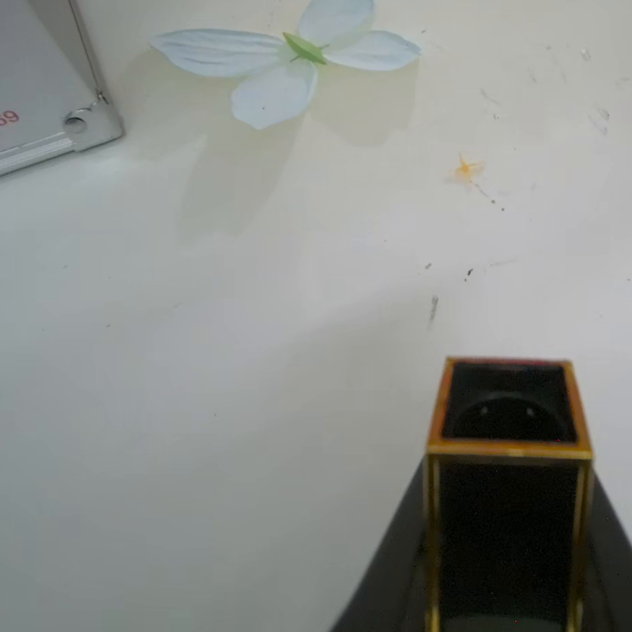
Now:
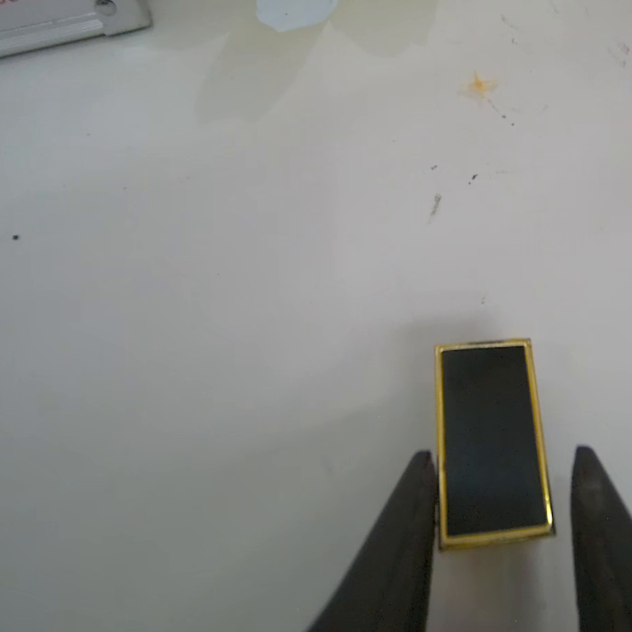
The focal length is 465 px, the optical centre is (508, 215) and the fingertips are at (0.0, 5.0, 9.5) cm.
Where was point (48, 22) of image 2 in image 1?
[14, 148]
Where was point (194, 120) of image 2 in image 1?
[174, 241]
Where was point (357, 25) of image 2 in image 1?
[337, 113]
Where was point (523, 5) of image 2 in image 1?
[501, 76]
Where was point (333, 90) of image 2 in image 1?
[317, 189]
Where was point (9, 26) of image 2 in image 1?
out of view
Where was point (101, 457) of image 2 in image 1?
out of view
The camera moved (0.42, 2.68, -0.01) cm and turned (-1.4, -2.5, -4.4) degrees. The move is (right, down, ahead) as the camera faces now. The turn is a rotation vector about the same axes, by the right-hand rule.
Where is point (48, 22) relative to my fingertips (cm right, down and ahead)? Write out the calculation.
Match in image 1: (14, 148)
Lens distortion: small, but non-square pixels can throw off triangulation
Depth by eye ~ 16.8 cm
Right of the camera ~ -16.6 cm
Down from the camera ~ -6.5 cm
From the fingertips = (right, down, depth) - fingertips = (-16.6, -6.5, 16.8) - (0.0, 5.0, 9.5) = (-16.6, -11.5, 7.3) cm
Would the fingertips close on that exact spot? no
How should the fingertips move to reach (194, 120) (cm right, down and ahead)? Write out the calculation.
Match in image 1: (174, 241)
Lens distortion: small, but non-square pixels can throw off triangulation
Depth by eye ~ 16.6 cm
Right of the camera ~ -11.2 cm
Down from the camera ~ -3.1 cm
From the fingertips = (right, down, depth) - fingertips = (-11.2, -3.1, 16.6) - (0.0, 5.0, 9.5) = (-11.2, -8.1, 7.1) cm
Would the fingertips close on that exact spot? no
